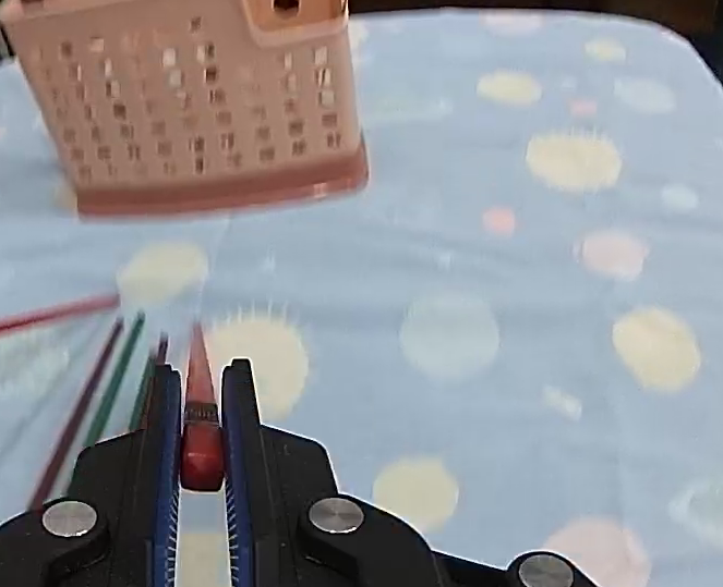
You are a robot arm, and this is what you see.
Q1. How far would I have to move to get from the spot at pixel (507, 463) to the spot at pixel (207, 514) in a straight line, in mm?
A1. 126

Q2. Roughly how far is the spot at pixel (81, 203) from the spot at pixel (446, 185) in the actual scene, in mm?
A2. 228

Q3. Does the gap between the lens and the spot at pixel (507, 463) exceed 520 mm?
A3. no

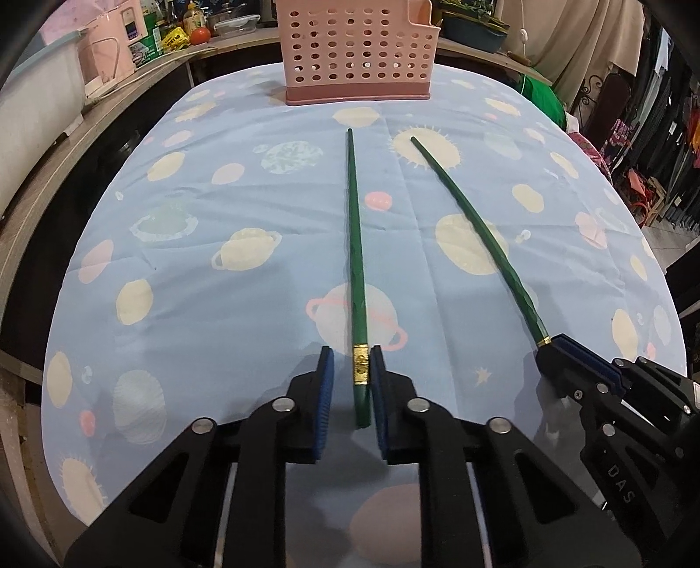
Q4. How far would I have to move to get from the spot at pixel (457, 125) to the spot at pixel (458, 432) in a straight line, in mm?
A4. 295

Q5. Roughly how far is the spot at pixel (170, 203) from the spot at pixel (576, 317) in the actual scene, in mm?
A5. 325

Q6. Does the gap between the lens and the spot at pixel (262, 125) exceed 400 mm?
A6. no

